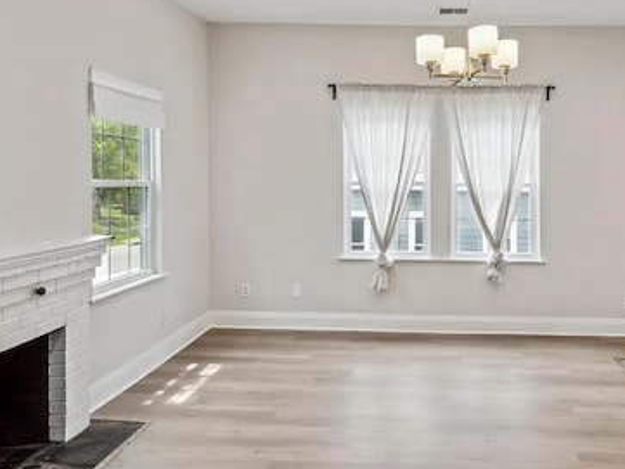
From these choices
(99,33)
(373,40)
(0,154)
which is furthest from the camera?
(373,40)

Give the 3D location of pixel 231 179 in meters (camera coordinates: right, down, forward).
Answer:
(-0.74, -0.53, 5.64)

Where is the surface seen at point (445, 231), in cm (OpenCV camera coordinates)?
(125, -3, 535)

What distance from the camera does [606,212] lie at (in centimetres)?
503

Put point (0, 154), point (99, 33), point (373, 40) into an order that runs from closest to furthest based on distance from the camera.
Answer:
point (0, 154) → point (99, 33) → point (373, 40)

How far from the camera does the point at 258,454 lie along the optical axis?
323 cm

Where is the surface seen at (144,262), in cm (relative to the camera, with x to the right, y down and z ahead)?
(-125, 20, 471)

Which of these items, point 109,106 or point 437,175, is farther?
point 437,175

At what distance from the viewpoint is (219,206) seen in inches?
224

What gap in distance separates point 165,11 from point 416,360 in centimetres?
337

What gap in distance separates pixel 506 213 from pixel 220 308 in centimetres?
282

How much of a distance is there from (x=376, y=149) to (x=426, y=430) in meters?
2.68

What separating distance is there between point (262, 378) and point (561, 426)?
210 centimetres

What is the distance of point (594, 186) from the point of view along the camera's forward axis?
16.5 feet

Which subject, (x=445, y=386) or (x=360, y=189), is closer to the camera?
(x=445, y=386)

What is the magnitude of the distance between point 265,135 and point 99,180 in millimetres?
1846

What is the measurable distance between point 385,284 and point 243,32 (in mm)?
2701

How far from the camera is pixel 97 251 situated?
11.9 feet

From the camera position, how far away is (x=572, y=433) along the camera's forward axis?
3.24 meters

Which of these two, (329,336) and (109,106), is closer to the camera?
(109,106)

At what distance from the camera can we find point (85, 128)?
147 inches

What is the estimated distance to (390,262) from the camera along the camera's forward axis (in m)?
5.39

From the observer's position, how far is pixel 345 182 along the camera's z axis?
5.49 meters
